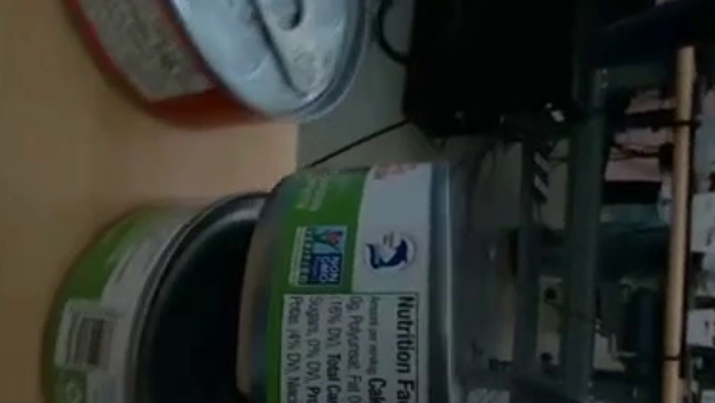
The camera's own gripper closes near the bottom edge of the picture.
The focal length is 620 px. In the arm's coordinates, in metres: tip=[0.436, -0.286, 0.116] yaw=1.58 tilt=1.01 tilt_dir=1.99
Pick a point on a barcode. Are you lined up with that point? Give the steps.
Barcode: at (90, 329)
Spot straight below the gripper: (100, 366)
Gap right in the picture ≈ -0.014 m
Gap up in the picture ≈ 0.010 m
Picture right, in the arm's axes = (cos(yaw), sin(yaw)) = (cos(1.58), sin(1.58)) = (-0.009, 1.000)
Picture up, in the arm's axes = (-sin(yaw), cos(yaw)) = (-1.000, -0.009)
Move = gap right × picture right + gap up × picture up = -0.014 × (-0.009, 1.000) + 0.010 × (-1.000, -0.009) = (-0.010, -0.014) m
Goal = tip + move = (0.436, -0.286) + (-0.010, -0.014) = (0.426, -0.300) m
Distance to move = √((-0.010)² + (-0.014)²) = 0.017 m
Lined up (within 0.02 m)? 0.017 < 0.02, so yes
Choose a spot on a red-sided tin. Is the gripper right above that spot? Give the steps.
Red-sided tin: at (225, 29)
Spot straight below the gripper: (100, 366)
Gap right in the picture ≈ 0.005 m
Gap up in the picture ≈ 0.076 m
Picture right, in the arm's axes = (cos(yaw), sin(yaw)) = (cos(1.58), sin(1.58)) = (-0.009, 1.000)
Picture up, in the arm's axes = (-sin(yaw), cos(yaw)) = (-1.000, -0.009)
Move = gap right × picture right + gap up × picture up = 0.005 × (-0.009, 1.000) + 0.076 × (-1.000, -0.009) = (-0.076, 0.004) m
Goal = tip + move = (0.436, -0.286) + (-0.076, 0.004) = (0.360, -0.282) m
Distance to move = √((-0.076)² + 0.004²) = 0.076 m
Lined up (within 0.02 m)? 0.076 ≥ 0.02, so no
